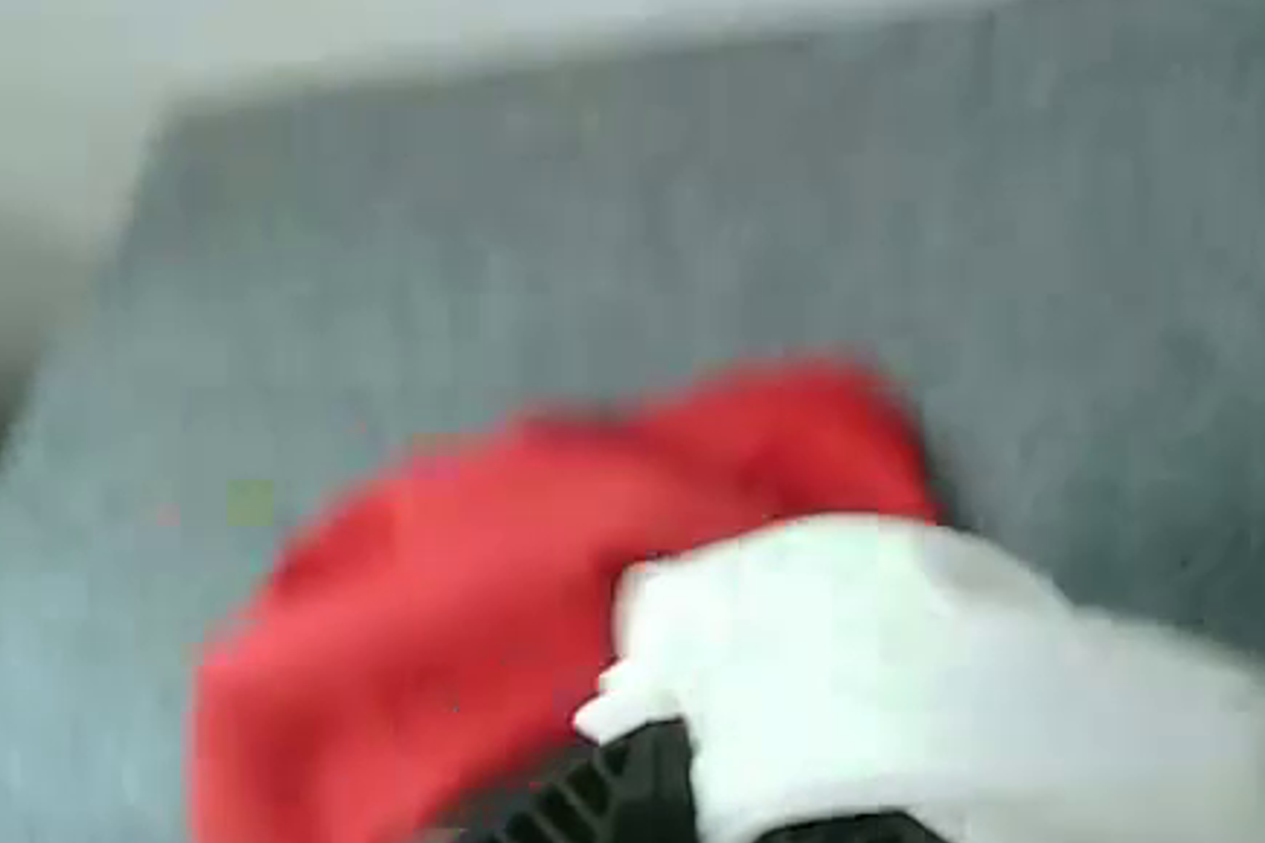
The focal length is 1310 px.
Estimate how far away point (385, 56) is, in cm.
52.0
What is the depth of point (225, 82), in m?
0.552
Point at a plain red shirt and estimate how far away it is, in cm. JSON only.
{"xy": [481, 597], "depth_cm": 28.9}
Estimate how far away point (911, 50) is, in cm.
43.2
